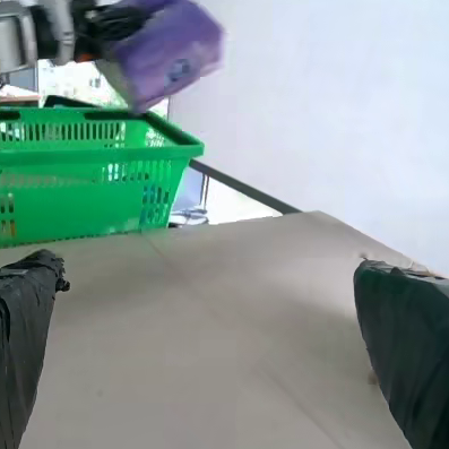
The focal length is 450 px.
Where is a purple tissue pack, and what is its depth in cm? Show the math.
Position in the image: (175, 50)
Endpoints: (104, 74), (206, 12)
Size in the image = √((206 - 104)² + (74 - 12)²) = 119 px
True size ≈ 12.0 cm
Depth = focal length × true size / size in the image = 450 × 12.0 / 119 = 45.4 cm
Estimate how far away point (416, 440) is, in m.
0.076
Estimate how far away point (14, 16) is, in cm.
39.0
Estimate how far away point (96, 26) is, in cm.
42.7
